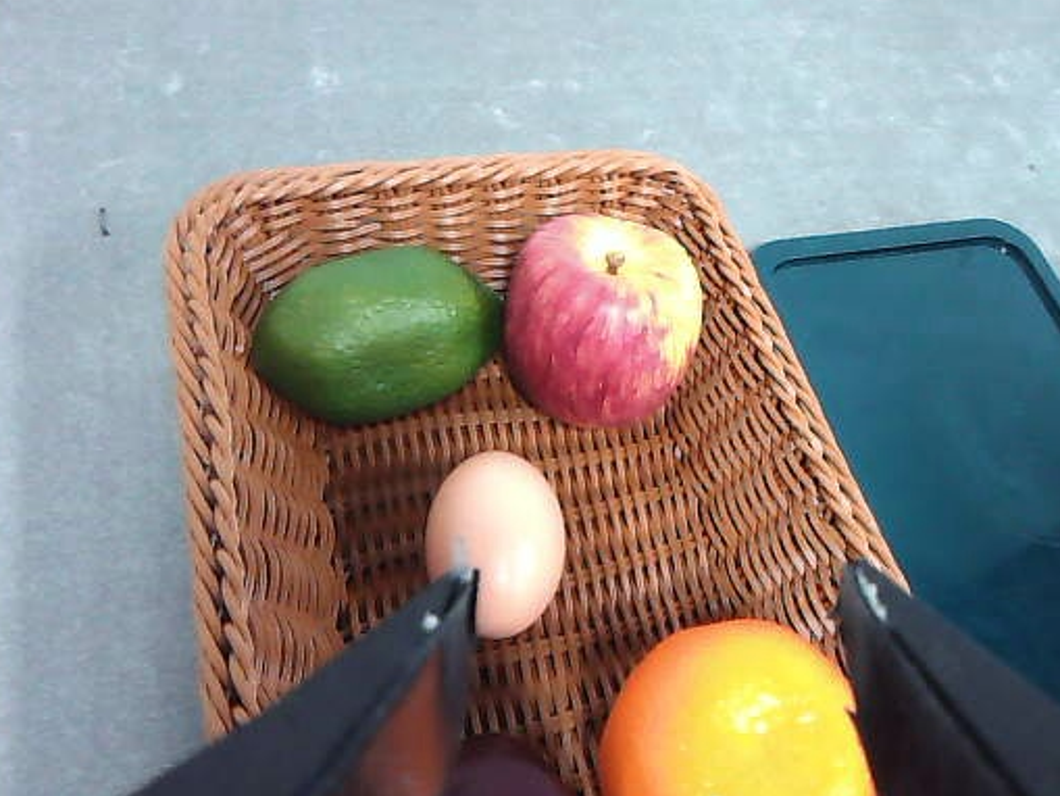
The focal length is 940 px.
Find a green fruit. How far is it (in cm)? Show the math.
Pixel: (377, 334)
Edges: (256, 368), (499, 299)
Apparent size = √((499 - 256)² + (368 - 299)²) = 253 px
Physical size ≈ 8.4 cm
Depth = focal length · physical size / apparent size = 940 · 8.4 / 253 = 31.2 cm
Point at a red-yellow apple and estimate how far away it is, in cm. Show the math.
Pixel: (604, 305)
Edges: (602, 215), (602, 424)
Apparent size = 424 - 215 = 209 px
Physical size ≈ 7.5 cm
Depth = focal length · physical size / apparent size = 940 · 7.5 / 209 = 33.7 cm
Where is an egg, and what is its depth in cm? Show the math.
Pixel: (498, 524)
Edges: (494, 453), (494, 636)
Apparent size = 636 - 453 = 183 px
Physical size ≈ 5.7 cm
Depth = focal length · physical size / apparent size = 940 · 5.7 / 183 = 29.3 cm
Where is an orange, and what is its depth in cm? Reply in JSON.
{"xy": [734, 761], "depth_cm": 24.7}
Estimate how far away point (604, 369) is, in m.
0.319
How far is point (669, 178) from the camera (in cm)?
37.9
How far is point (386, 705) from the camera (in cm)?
9.1
